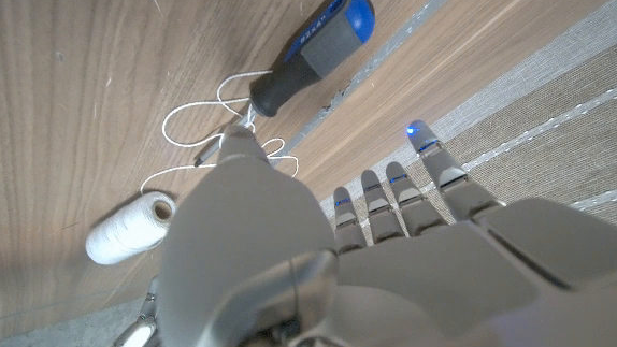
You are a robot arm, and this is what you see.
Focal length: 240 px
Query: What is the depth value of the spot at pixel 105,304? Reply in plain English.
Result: In camera coordinates, the spot at pixel 105,304 has a depth of 67.5 cm.
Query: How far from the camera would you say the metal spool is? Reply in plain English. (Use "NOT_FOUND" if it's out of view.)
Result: NOT_FOUND
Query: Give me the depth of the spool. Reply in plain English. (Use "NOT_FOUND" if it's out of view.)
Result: The spool appears at a camera distance of 29.1 cm.
